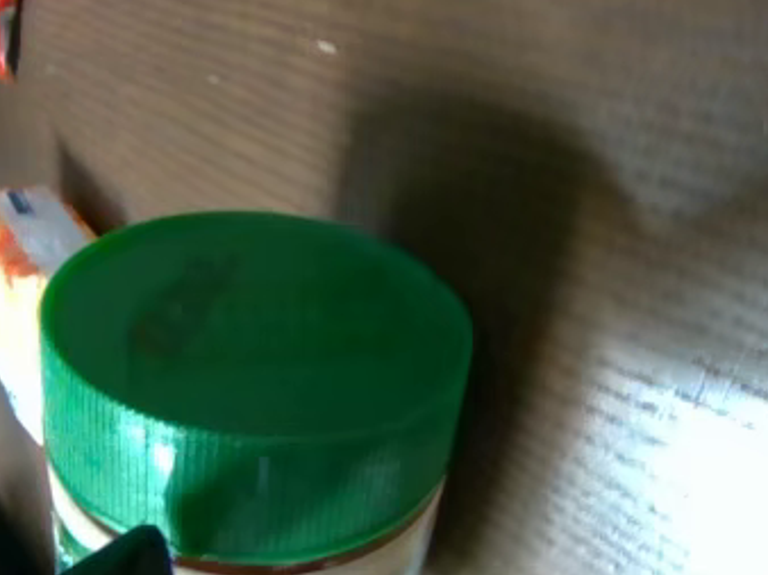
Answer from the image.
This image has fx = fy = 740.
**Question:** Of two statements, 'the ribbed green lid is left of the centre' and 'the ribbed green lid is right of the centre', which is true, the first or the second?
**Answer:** the first

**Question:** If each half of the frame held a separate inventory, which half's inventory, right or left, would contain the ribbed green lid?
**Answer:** left

